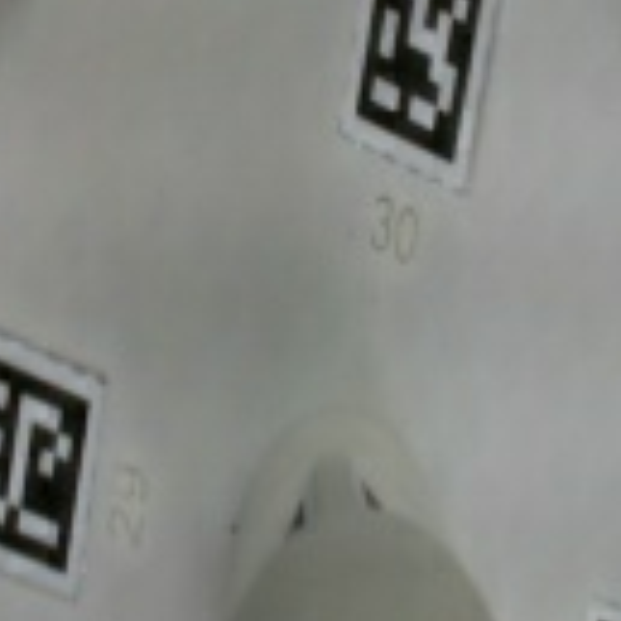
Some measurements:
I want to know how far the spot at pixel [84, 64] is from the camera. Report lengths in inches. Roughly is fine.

6 inches

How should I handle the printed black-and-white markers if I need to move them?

Hold them by their white borders and keep them flat and clean so the patterns stay readable.

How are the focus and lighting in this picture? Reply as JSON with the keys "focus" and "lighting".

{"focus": "blurry", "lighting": "dull and soft"}

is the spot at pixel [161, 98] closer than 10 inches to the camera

yes

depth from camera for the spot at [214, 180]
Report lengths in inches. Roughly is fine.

6 inches

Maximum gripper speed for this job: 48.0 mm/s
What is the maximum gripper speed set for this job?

The maximum gripper speed is set to 48.0 mm/s.

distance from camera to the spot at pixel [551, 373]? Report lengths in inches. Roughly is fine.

6 inches

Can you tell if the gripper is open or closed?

No, I can't tell, because only a pale rounded shape shows at the bottom edge and no separate fingers are clearly visible.

